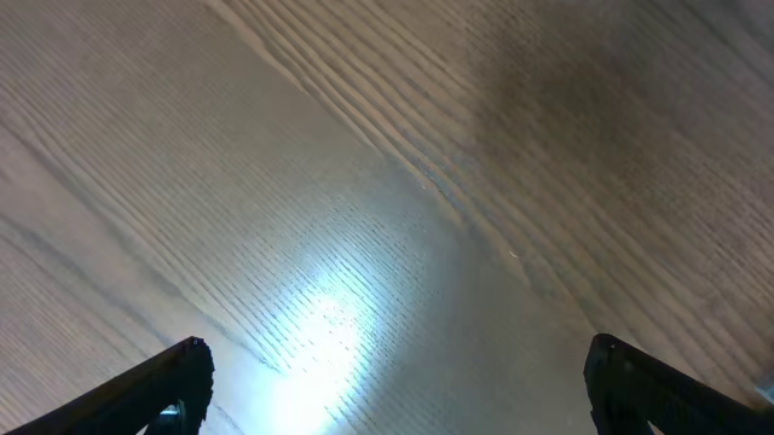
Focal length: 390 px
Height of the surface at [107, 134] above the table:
0.0 inches.
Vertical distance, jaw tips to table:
7.7 inches.
